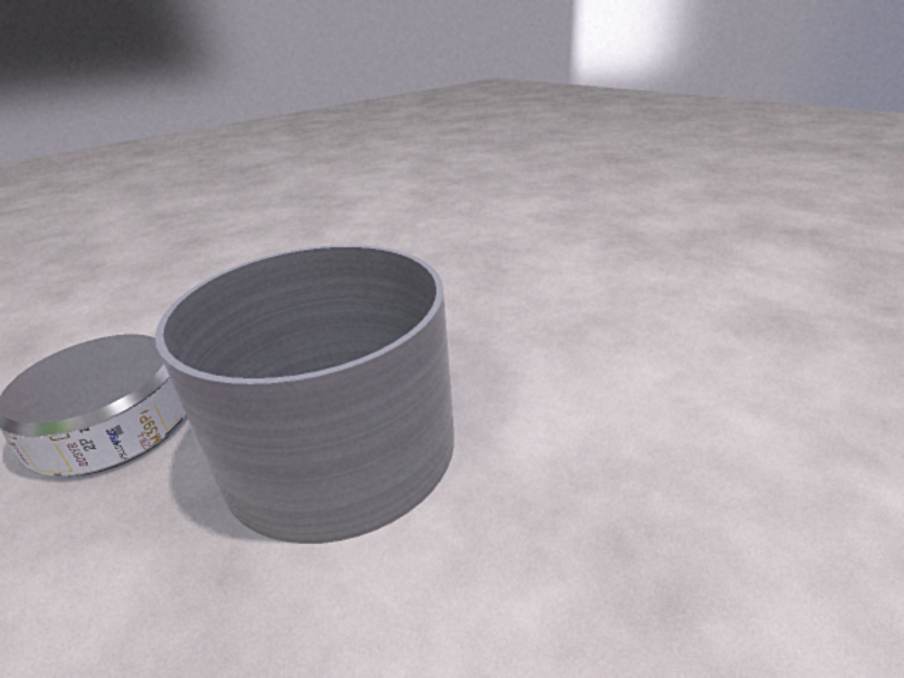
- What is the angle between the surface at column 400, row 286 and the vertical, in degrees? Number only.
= 0
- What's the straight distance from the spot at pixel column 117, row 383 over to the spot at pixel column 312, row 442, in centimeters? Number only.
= 14.2
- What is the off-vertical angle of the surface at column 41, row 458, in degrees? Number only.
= 0
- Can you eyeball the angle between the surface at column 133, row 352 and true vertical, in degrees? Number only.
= 90
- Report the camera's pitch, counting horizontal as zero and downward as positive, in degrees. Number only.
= 33
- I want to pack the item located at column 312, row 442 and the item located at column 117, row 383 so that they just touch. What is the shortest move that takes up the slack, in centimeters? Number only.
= 3.3
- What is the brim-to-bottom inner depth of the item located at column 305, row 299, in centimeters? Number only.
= 7.9
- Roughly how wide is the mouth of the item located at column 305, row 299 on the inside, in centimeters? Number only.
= 11.1
